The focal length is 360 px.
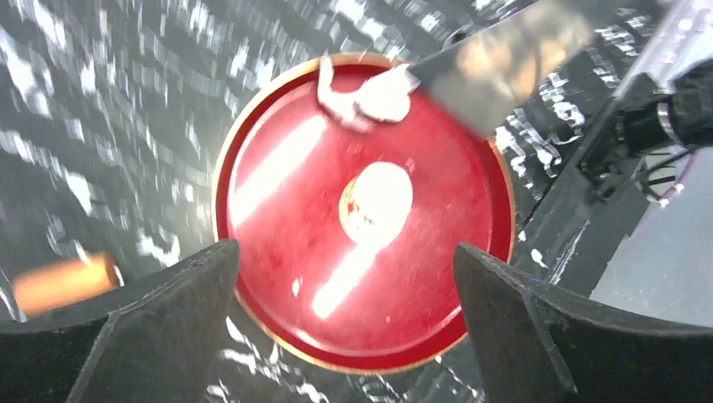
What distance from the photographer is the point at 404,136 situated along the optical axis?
38.8 centimetres

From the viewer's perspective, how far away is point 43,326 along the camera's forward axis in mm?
61

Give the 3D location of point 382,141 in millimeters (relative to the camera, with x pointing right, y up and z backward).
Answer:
(34, 66, -380)

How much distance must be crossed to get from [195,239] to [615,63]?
587mm

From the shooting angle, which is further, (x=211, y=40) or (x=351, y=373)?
(x=211, y=40)

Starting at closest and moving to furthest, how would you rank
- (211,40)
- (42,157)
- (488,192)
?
(42,157) → (211,40) → (488,192)

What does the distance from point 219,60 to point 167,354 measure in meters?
0.321

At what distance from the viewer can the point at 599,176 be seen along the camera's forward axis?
458 mm

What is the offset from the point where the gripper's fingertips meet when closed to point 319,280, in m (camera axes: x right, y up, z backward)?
(-0.027, -0.053, -0.192)

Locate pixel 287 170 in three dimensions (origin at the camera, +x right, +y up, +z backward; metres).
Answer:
(-0.060, 0.033, -0.348)

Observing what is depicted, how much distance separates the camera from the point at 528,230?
0.424 metres

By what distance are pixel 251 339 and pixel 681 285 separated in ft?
1.816

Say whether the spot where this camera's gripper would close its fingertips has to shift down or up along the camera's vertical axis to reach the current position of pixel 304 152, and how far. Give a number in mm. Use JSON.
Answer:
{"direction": "up", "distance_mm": 69}

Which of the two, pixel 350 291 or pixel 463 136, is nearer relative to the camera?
pixel 350 291

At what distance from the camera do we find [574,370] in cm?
7.0

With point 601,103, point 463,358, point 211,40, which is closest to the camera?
point 211,40

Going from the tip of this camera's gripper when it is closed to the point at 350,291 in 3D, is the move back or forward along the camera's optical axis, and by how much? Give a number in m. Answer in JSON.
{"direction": "forward", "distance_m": 0.199}

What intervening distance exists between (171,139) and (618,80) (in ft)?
1.889

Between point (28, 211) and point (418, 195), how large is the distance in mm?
343

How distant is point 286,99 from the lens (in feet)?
1.166

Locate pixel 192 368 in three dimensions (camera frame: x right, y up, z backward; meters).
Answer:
(-0.047, -0.048, -0.106)

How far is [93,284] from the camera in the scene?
0.272 m

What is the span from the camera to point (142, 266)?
305 mm

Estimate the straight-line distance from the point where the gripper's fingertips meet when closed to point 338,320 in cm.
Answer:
21.2

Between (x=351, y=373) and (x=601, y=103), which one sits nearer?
(x=351, y=373)

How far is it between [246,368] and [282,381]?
3.4 cm

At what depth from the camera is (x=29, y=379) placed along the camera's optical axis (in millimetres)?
56
